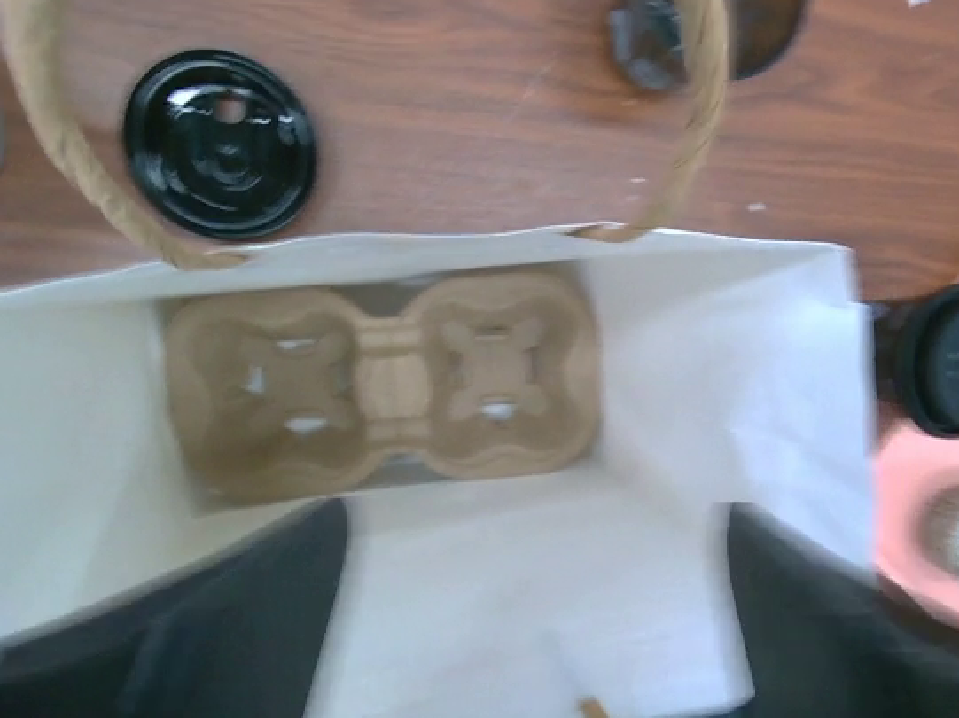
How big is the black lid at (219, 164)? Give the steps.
Real size: about 8.8 cm
Opposite edges: (219, 52), (219, 238)
Apparent size = 238 - 52 = 186 px
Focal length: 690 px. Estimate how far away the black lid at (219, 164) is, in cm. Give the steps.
Depth = focal length * real size / apparent size = 690 * 8.8 / 186 = 32.6 cm
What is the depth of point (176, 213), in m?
0.34
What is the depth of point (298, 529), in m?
0.12
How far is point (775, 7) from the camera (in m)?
0.35
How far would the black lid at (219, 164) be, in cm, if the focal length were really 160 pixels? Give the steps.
Depth = focal length * real size / apparent size = 160 * 8.8 / 186 = 7.6 cm
